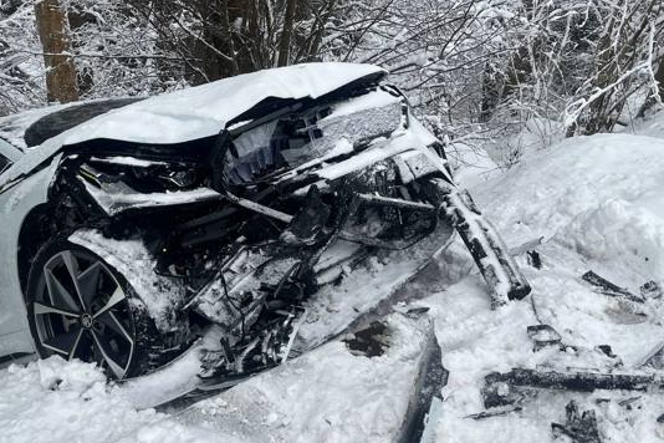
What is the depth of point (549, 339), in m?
3.135
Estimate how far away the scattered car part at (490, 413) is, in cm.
268.4
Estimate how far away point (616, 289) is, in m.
3.635
